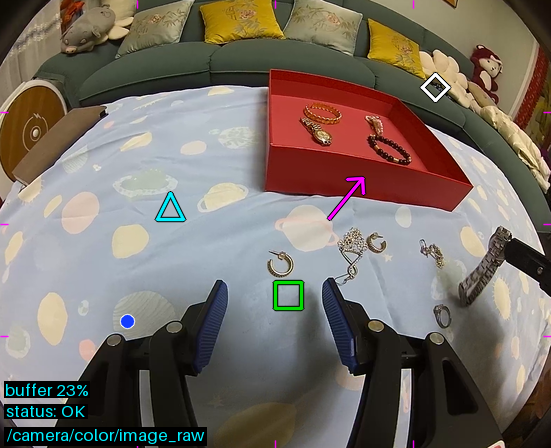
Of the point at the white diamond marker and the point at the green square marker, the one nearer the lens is the point at the green square marker.
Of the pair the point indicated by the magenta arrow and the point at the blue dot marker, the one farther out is the point indicated by the magenta arrow.
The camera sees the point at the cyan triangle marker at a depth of 16.7 centimeters.
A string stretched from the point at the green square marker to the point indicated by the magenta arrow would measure 11.2 centimeters.
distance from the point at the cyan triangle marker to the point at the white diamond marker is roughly 154.1 centimeters
